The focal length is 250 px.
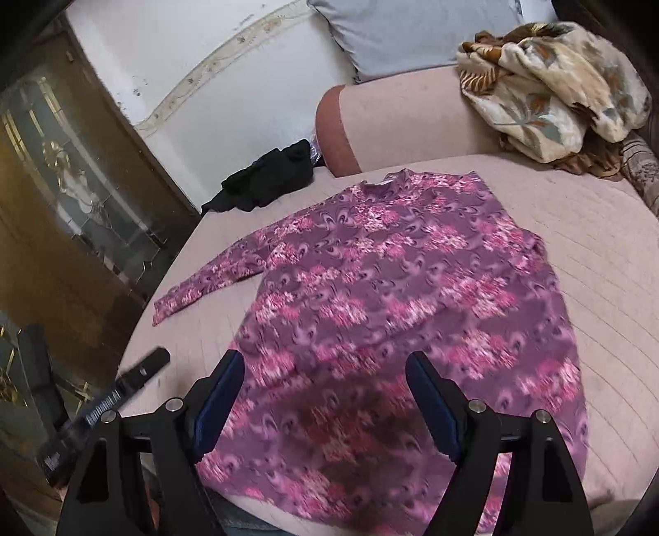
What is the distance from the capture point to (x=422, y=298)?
0.28 meters

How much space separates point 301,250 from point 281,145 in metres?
0.71

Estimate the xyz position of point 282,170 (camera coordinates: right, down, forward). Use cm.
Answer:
(-11.0, -30.4, 61.8)

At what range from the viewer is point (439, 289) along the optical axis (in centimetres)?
28.2

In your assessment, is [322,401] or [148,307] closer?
[322,401]

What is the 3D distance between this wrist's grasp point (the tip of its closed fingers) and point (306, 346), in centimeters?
18.8

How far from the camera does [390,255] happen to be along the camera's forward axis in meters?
0.35

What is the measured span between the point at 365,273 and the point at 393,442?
227 mm

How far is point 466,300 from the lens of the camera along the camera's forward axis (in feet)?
0.84

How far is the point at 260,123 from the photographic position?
0.83 meters

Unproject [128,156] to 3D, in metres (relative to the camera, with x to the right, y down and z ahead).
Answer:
(-0.921, -0.608, 0.814)

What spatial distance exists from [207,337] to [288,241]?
221 millimetres

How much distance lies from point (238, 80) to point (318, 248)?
83.5 cm

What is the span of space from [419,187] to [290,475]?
0.46 m

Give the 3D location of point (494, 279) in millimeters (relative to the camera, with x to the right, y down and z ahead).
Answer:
(201, -8, 253)

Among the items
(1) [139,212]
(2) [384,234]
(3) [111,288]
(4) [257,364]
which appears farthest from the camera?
(1) [139,212]

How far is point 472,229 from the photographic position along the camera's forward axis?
0.31m

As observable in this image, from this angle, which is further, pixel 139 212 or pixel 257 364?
pixel 139 212

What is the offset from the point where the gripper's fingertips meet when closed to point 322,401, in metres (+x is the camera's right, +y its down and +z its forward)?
(-0.003, 0.077, 0.103)

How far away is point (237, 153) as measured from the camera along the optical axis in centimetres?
96.4

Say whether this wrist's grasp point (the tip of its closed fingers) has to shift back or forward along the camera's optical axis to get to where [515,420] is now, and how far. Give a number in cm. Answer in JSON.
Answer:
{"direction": "back", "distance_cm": 7.0}

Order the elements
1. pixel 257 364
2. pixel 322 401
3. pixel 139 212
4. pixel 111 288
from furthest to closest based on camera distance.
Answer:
pixel 139 212
pixel 111 288
pixel 257 364
pixel 322 401

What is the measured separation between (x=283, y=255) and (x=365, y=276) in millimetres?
151

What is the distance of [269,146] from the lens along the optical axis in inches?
35.98

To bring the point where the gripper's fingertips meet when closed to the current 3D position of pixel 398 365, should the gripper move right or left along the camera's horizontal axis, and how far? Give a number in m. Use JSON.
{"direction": "right", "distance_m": 0.075}

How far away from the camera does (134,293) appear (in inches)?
34.84

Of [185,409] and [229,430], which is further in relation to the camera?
[229,430]
